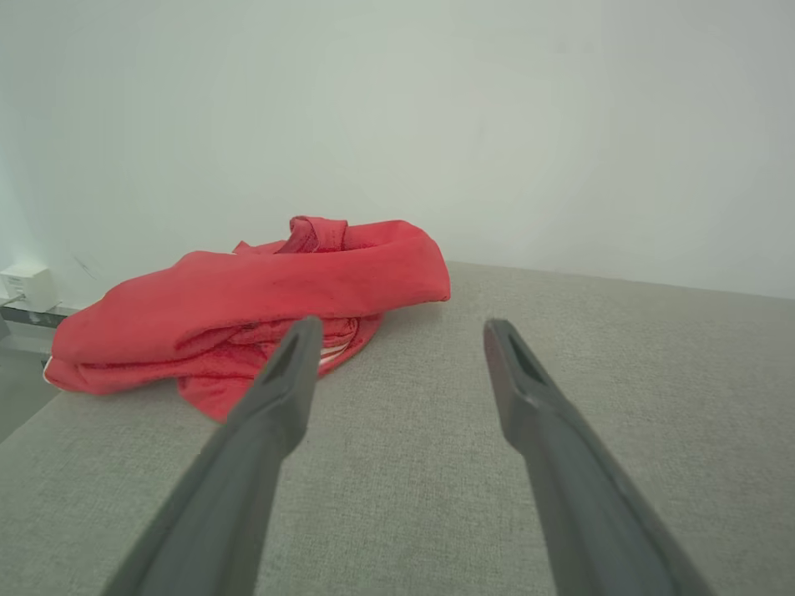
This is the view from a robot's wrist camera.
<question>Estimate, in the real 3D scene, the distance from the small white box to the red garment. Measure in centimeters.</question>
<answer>~85.5 centimetres.</answer>
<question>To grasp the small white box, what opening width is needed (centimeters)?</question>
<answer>~9.8 centimetres.</answer>
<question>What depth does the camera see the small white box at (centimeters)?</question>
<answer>~80.7 centimetres.</answer>
